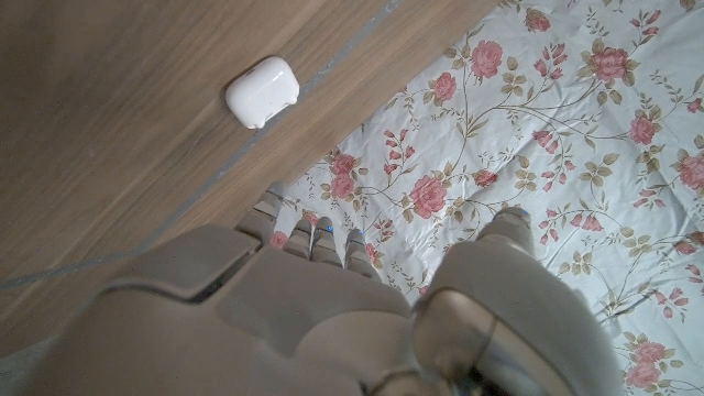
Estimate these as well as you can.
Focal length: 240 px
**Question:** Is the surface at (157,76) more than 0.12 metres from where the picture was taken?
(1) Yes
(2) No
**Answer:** (1) Yes

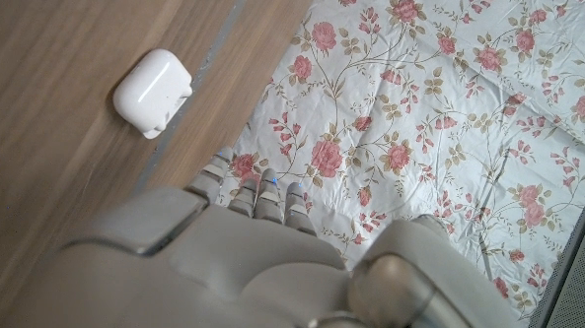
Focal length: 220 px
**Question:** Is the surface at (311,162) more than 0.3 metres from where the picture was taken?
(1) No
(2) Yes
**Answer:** (2) Yes

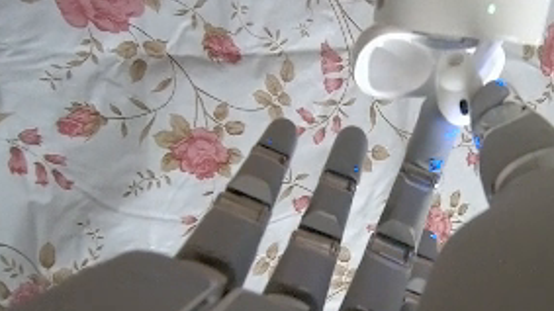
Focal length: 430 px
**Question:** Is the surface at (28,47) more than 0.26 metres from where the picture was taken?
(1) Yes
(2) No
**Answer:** (1) Yes

